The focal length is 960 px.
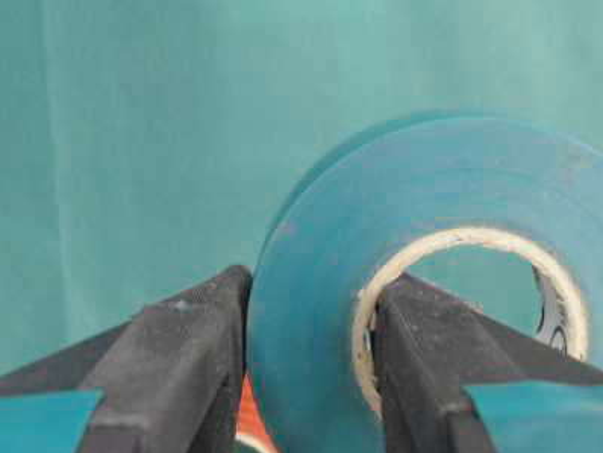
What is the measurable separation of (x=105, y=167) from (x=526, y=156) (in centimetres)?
23.4

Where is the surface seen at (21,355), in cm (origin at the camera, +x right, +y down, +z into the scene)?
(-10.0, 4.6, 34.5)

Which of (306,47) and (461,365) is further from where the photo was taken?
(306,47)

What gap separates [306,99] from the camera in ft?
1.121

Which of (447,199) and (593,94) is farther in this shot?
(593,94)

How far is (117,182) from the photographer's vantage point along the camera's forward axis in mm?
340

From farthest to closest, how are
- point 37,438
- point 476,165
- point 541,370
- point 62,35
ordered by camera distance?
point 62,35 → point 476,165 → point 541,370 → point 37,438

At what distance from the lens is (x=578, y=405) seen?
8.4 cm

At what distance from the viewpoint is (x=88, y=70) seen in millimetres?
335

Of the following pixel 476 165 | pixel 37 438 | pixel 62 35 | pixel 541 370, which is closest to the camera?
pixel 37 438

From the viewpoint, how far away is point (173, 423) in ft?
0.296

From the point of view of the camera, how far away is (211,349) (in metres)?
0.110

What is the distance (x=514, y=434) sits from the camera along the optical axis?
0.081 metres

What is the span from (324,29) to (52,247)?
12.3 centimetres

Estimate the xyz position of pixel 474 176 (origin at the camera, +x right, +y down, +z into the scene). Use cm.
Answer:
(2.3, -0.7, 12.9)

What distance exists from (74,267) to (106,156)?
1.62 inches

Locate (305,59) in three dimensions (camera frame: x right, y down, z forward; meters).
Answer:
(0.001, -0.059, 0.341)

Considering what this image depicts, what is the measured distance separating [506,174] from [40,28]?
0.796 feet

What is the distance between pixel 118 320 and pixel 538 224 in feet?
0.787

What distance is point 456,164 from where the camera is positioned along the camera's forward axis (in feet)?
0.422

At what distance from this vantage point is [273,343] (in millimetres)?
135

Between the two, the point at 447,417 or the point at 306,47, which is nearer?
the point at 447,417

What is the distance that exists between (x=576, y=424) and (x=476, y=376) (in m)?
0.015
